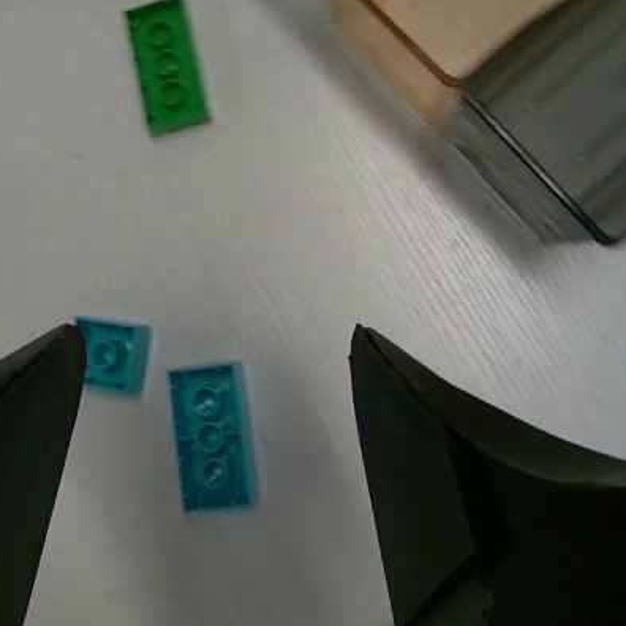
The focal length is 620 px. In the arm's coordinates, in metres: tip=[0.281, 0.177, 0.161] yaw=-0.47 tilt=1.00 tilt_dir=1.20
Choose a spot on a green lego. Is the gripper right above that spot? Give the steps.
Green lego: at (166, 62)
Going straight down, the gripper lands at: (280, 341)
Gap right in the picture ≈ -0.055 m
Gap up in the picture ≈ 0.139 m
Picture right, in the arm's axes = (cos(yaw), sin(yaw)) = (cos(-0.47), sin(-0.47)) = (0.892, -0.453)
Picture up, in the arm's axes = (-sin(yaw), cos(yaw)) = (0.453, 0.892)
Move = gap right × picture right + gap up × picture up = -0.055 × (0.892, -0.453) + 0.139 × (0.453, 0.892) = (0.014, 0.149) m
Goal = tip + move = (0.281, 0.177) + (0.014, 0.149) = (0.295, 0.326) m
Length of the move = √(0.014² + 0.149²) = 0.150 m
Lined up (within 0.02 m)? 0.150 ≥ 0.02, so no
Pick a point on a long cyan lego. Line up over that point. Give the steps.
Long cyan lego: at (212, 435)
Going straight down, the gripper lands at: (280, 341)
Gap right in the picture ≈ -0.028 m
Gap up in the picture ≈ -0.041 m
Picture right, in the arm's axes = (cos(yaw), sin(yaw)) = (cos(-0.47), sin(-0.47)) = (0.892, -0.453)
Picture up, in the arm's axes = (-sin(yaw), cos(yaw)) = (0.453, 0.892)
Move = gap right × picture right + gap up × picture up = -0.028 × (0.892, -0.453) + (-0.041) × (0.453, 0.892) = (-0.044, -0.024) m
Goal = tip + move = (0.281, 0.177) + (-0.044, -0.024) = (0.237, 0.153) m
Length of the move = √((-0.044)² + (-0.024)²) = 0.050 m
Lined up before the move (within 0.02 m)? 0.050 ≥ 0.02, so no
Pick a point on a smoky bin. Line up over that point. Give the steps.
Smoky bin: at (622, 106)
Going straight down, the gripper lands at: (280, 341)
Gap right in the picture ≈ 0.155 m
Gap up in the picture ≈ 0.104 m
Picture right, in the arm's axes = (cos(yaw), sin(yaw)) = (cos(-0.47), sin(-0.47)) = (0.892, -0.453)
Picture up, in the arm's axes = (-sin(yaw), cos(yaw)) = (0.453, 0.892)
Move = gap right × picture right + gap up × picture up = 0.155 × (0.892, -0.453) + 0.104 × (0.453, 0.892) = (0.185, 0.023) m
Goal = tip + move = (0.281, 0.177) + (0.185, 0.023) = (0.466, 0.200) m
Length of the move = √(0.185² + 0.023²) = 0.186 m
Lined up before the move (within 0.02 m)? 0.186 ≥ 0.02, so no
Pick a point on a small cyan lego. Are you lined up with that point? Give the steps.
Small cyan lego: at (113, 353)
Going straight down, the gripper lands at: (280, 341)
Gap right in the picture ≈ -0.076 m
Gap up in the picture ≈ -0.006 m
Picture right, in the arm's axes = (cos(yaw), sin(yaw)) = (cos(-0.47), sin(-0.47)) = (0.892, -0.453)
Picture up, in the arm's axes = (-sin(yaw), cos(yaw)) = (0.453, 0.892)
Move = gap right × picture right + gap up × picture up = -0.076 × (0.892, -0.453) + (-0.006) × (0.453, 0.892) = (-0.071, 0.029) m
Goal = tip + move = (0.281, 0.177) + (-0.071, 0.029) = (0.210, 0.206) m
Length of the move = √((-0.071)² + 0.029²) = 0.077 m
Lined up (within 0.02 m)? 0.077 ≥ 0.02, so no
